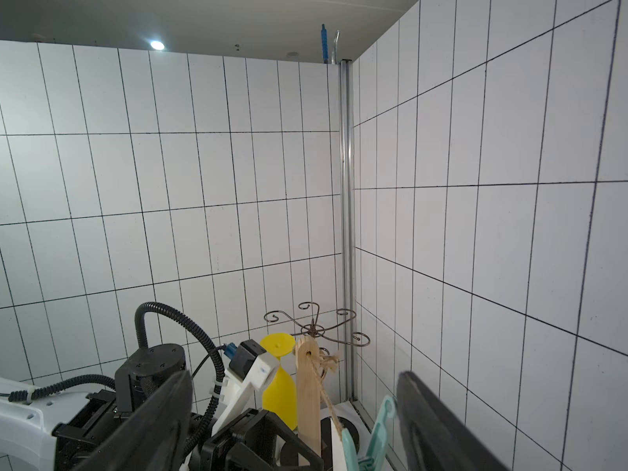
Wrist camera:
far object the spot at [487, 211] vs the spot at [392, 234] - The spot at [392, 234]
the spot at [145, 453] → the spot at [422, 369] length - 24.1 inches
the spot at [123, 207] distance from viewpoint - 22.9 inches
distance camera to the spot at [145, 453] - 2.5 inches
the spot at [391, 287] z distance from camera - 25.5 inches
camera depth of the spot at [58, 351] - 22.3 inches
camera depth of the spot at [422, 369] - 22.5 inches
